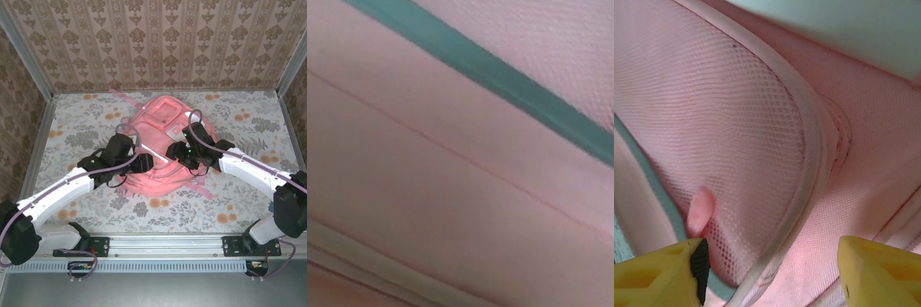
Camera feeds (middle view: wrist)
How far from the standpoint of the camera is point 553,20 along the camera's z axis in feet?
0.46

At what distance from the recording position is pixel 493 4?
0.449ft

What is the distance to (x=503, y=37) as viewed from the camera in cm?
13.5

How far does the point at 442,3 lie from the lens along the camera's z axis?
0.13m

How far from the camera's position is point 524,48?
0.448 feet
